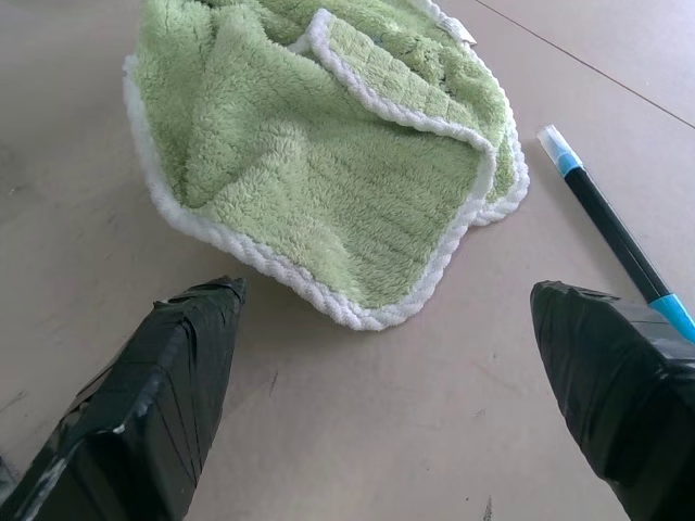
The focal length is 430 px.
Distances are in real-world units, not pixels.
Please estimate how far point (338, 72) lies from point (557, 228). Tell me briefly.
approx 0.126 m
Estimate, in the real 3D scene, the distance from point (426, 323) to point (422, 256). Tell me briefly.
approx 0.027 m
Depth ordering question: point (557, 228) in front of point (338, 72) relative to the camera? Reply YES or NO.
NO.
